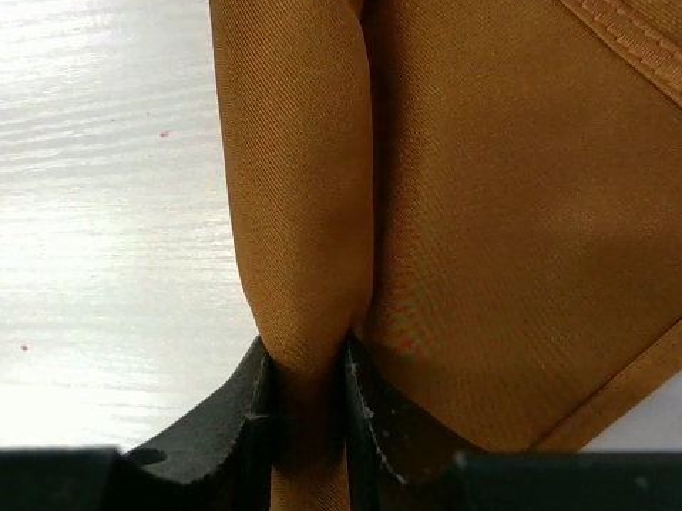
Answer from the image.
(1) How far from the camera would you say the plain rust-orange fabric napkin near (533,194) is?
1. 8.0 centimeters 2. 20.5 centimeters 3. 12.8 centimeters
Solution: 3
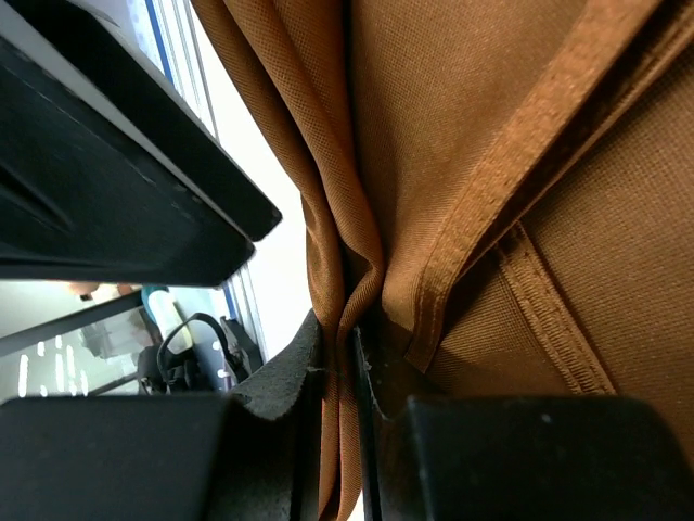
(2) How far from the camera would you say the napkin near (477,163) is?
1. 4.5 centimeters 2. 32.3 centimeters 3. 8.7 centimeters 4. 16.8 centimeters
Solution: 3
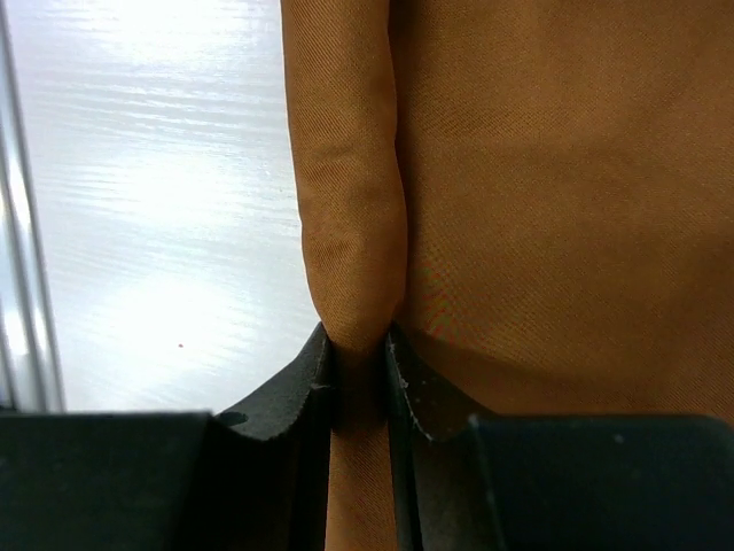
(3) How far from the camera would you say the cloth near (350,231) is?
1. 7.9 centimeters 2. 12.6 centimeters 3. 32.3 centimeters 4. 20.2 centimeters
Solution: 2
